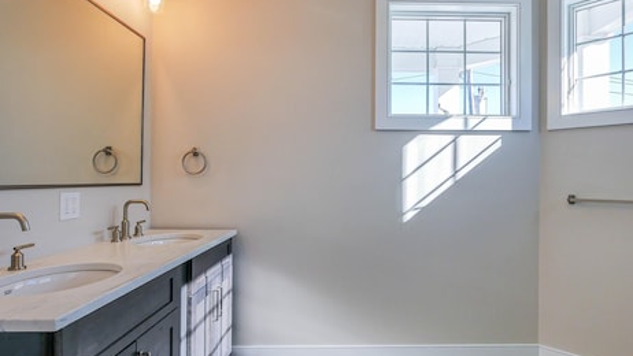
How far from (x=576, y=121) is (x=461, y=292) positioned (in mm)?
1266

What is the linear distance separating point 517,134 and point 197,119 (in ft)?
6.64

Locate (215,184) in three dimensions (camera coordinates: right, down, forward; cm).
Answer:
(-62, 4, 244)

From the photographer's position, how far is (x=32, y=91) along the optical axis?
5.11 feet

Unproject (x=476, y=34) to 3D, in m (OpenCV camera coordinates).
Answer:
(1.07, -0.95, 2.44)

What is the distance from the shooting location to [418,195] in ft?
7.74

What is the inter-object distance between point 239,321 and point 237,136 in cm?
116

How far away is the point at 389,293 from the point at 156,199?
1571mm

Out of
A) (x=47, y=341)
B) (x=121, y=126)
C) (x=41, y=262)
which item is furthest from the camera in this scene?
(x=121, y=126)

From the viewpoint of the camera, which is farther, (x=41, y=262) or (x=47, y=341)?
(x=41, y=262)

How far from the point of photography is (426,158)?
236 cm

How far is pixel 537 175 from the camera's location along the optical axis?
91.0 inches

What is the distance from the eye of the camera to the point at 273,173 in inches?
95.3

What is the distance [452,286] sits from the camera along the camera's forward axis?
7.67 feet

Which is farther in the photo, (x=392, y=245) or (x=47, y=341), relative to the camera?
(x=392, y=245)

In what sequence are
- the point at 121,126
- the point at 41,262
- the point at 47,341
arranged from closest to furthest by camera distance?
the point at 47,341 < the point at 41,262 < the point at 121,126

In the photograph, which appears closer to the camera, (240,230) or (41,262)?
(41,262)

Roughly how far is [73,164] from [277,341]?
4.90 feet

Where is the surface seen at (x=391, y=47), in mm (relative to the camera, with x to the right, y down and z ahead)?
(491, -845, 2429)

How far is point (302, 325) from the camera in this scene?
7.84ft

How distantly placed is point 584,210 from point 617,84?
30.4 inches

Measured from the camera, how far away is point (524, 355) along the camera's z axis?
2.28 metres

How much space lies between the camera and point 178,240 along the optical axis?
2.20m
